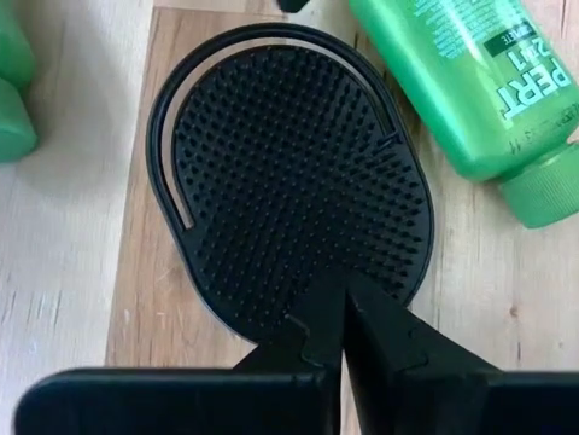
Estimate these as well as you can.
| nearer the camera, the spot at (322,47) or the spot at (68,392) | The spot at (68,392). |
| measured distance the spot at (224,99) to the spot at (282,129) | 20 mm. |
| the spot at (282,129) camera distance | 117 mm. |
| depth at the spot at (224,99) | 118 mm. |
